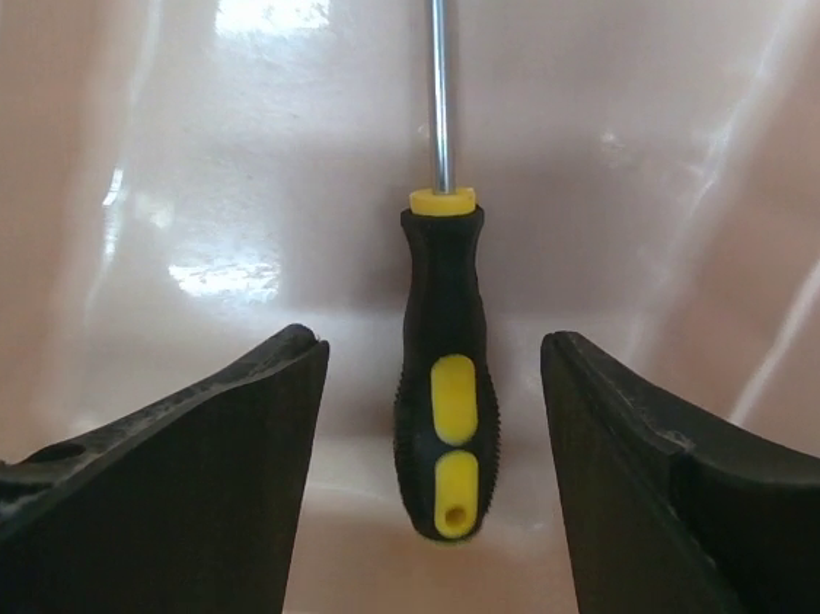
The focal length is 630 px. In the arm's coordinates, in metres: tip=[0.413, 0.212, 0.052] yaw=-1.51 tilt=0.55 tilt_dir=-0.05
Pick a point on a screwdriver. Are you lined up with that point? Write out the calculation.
Screwdriver: pixel (447, 396)
Spot straight below the gripper: (429, 320)
Gap right in the picture ≈ 0.004 m
Gap up in the picture ≈ -0.018 m
Picture right, in the arm's axes = (cos(yaw), sin(yaw)) = (cos(-1.51), sin(-1.51)) = (0.061, -0.998)
Picture up, in the arm's axes = (-sin(yaw), cos(yaw)) = (0.998, 0.061)
Move = gap right × picture right + gap up × picture up = 0.004 × (0.061, -0.998) + (-0.018) × (0.998, 0.061) = (-0.018, -0.005) m
New position = tip + move = (0.413, 0.212) + (-0.018, -0.005) = (0.395, 0.207) m
Distance to move = √((-0.018)² + (-0.005)²) = 0.019 m
Lined up (within 0.02 m)? 0.019 < 0.02, so yes
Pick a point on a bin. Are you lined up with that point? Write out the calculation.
Bin: pixel (777, 134)
Spot straight below the gripper: (429, 320)
Gap right in the picture ≈ 0.096 m
Gap up in the picture ≈ 0.044 m
Picture right, in the arm's axes = (cos(yaw), sin(yaw)) = (cos(-1.51), sin(-1.51)) = (0.061, -0.998)
Picture up, in the arm's axes = (-sin(yaw), cos(yaw)) = (0.998, 0.061)
Move = gap right × picture right + gap up × picture up = 0.096 × (0.061, -0.998) + 0.044 × (0.998, 0.061) = (0.050, -0.093) m
New position = tip + move = (0.413, 0.212) + (0.050, -0.093) = (0.463, 0.119) m
Distance to move = √(0.050² + (-0.093)²) = 0.106 m
Lined up (within 0.02 m)? 0.106 ≥ 0.02, so no
